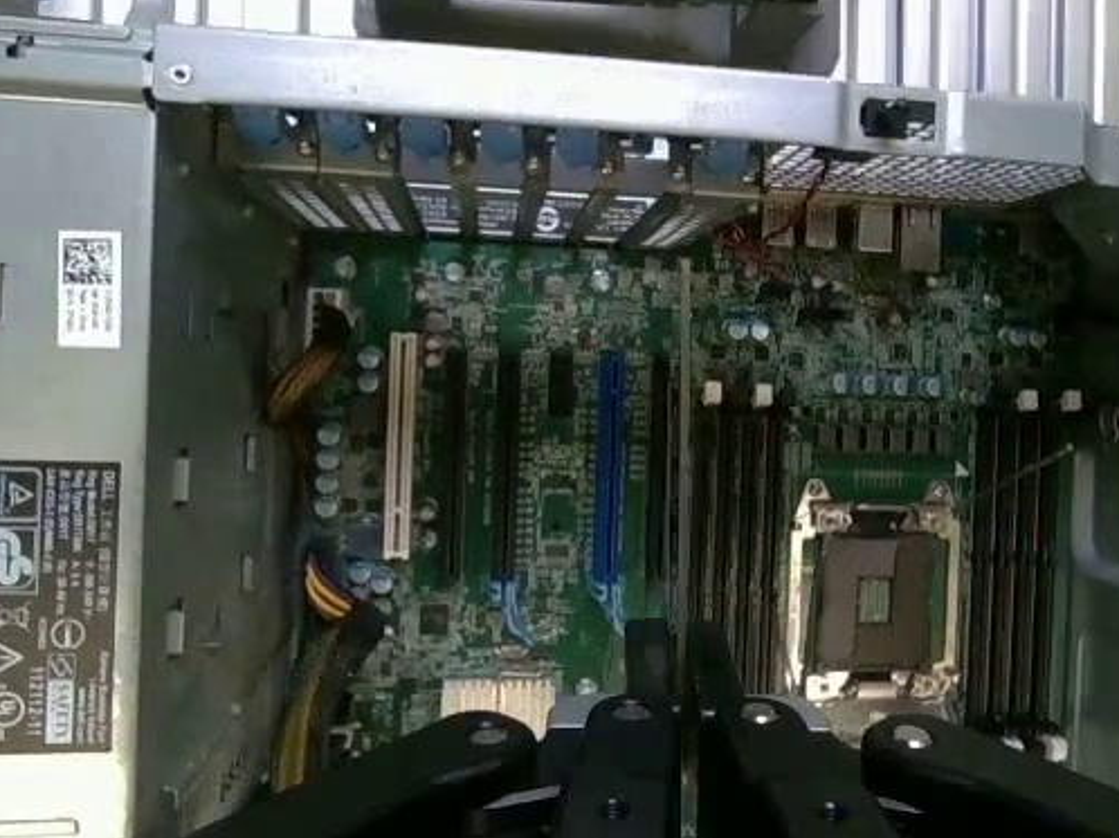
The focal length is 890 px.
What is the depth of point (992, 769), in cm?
9.4
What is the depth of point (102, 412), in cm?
19.2
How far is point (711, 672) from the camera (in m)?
0.126
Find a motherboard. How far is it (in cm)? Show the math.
Pixel: (576, 439)
Endpoints: (312, 494), (970, 473)
Size in pixels = √((970 - 312)² + (494 - 473)²) = 658 px
Real size ≈ 27.1 cm
Distance = focal length · real size / size in pixels = 890 · 27.1 / 658 = 36.7 cm
